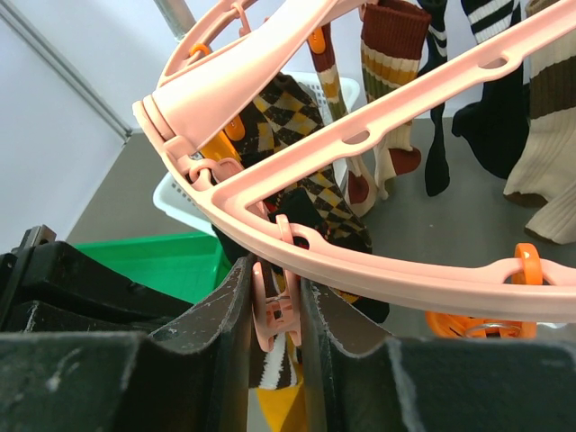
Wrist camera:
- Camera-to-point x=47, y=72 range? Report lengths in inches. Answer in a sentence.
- It's about 32.7 inches away.
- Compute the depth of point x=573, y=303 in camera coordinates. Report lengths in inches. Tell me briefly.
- Somewhere near 3.4 inches.
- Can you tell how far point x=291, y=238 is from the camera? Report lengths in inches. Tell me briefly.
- Around 4.4 inches.
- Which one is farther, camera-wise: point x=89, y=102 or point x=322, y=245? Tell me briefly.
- Farther: point x=89, y=102
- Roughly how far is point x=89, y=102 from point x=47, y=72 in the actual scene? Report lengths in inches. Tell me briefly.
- ~4.4 inches
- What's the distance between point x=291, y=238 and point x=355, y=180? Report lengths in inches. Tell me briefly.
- Roughly 14.6 inches.
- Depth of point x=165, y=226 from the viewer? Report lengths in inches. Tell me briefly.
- Maybe 28.6 inches.
